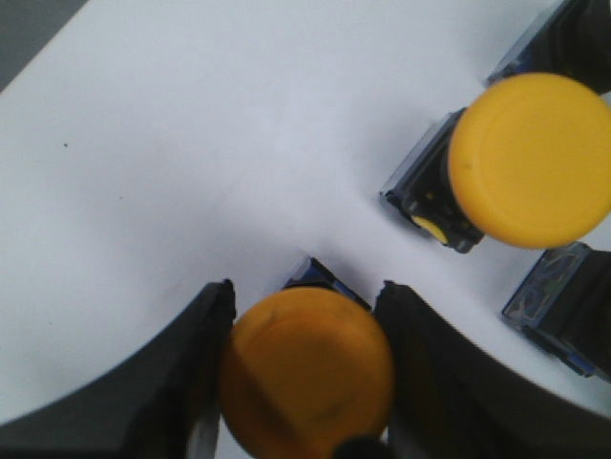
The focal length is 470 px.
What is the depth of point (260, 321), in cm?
10.2
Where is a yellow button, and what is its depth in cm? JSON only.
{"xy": [529, 160], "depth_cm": 10.1}
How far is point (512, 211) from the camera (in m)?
0.101
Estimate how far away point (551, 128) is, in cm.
10.1
